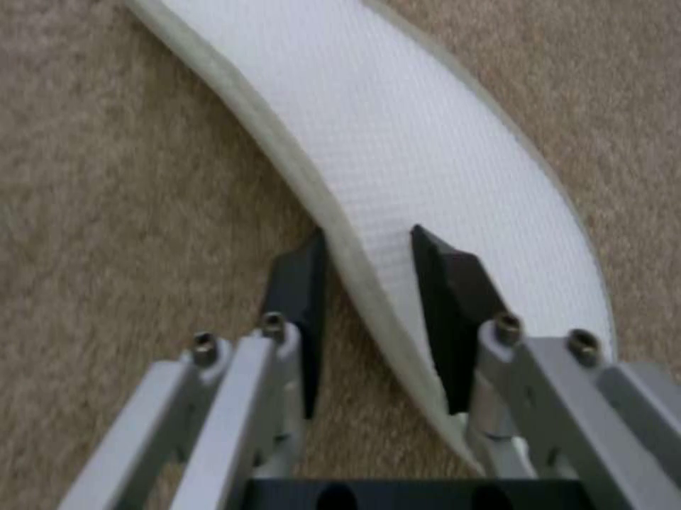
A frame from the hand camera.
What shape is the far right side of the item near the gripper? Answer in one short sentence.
It bulges outward in a smooth curve.
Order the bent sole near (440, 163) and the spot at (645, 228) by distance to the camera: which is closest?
The bent sole near (440, 163)
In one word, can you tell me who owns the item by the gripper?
Unknown
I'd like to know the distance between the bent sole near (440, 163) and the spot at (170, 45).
Roughly 125 millimeters
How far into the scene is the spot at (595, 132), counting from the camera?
Roughly 213 millimeters
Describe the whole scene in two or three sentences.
A two-jaw gripper with black fingertips and grey metal arms reaches in from the bottom of the view. Between and beyond its fingers is a flat white item with a fine texture and a paler greenish-grey edge. It all sits above a plain brown surface that looks like carpet.
